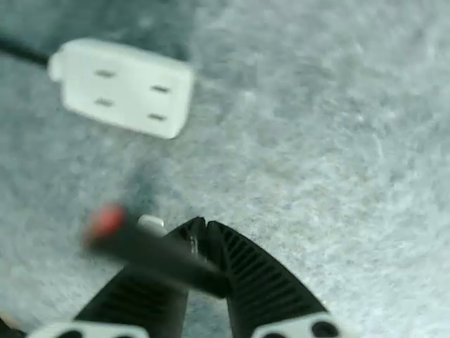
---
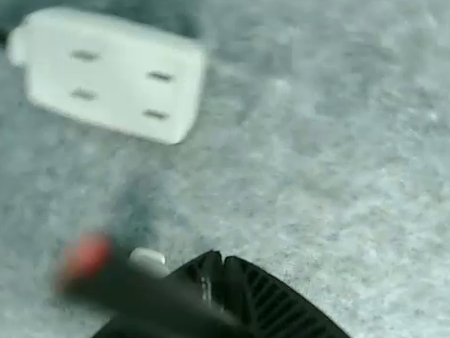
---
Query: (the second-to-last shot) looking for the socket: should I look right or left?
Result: left
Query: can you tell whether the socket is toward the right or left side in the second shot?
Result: left
